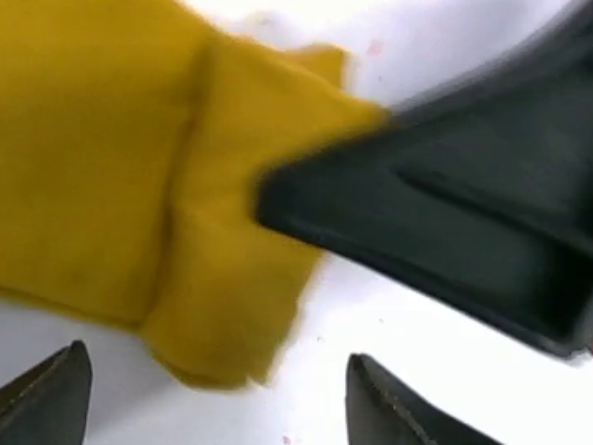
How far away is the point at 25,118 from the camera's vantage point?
147 millimetres

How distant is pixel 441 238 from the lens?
0.505 ft

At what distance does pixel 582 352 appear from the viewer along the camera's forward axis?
0.463 ft

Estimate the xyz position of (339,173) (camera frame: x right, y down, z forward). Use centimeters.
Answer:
(1.0, -1.1, 15.5)

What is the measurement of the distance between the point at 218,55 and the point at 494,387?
201 millimetres

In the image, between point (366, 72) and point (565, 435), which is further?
point (565, 435)

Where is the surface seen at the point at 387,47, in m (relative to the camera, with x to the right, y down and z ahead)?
(0.030, -0.057, 0.224)

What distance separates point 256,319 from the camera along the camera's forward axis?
6.48 inches

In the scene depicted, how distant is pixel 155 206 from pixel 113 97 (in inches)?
1.13

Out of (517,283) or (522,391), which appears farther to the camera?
(522,391)

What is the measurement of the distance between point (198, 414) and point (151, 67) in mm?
102

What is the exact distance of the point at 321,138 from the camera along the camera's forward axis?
6.23 inches

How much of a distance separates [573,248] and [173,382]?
112 mm

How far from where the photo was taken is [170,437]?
7.41 inches

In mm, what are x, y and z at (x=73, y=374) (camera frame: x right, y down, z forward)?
(-46, 31, 128)

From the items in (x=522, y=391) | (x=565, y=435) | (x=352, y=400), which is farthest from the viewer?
(x=565, y=435)

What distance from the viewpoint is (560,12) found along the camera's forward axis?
0.281 meters

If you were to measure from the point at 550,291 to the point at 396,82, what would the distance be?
10.5cm

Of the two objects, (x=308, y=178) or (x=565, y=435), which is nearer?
(x=308, y=178)

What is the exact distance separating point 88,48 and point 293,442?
14.2 centimetres

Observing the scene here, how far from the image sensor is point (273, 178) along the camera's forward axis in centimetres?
15.7

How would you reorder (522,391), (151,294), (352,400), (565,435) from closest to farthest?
(352,400)
(151,294)
(522,391)
(565,435)

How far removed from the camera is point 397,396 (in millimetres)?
113
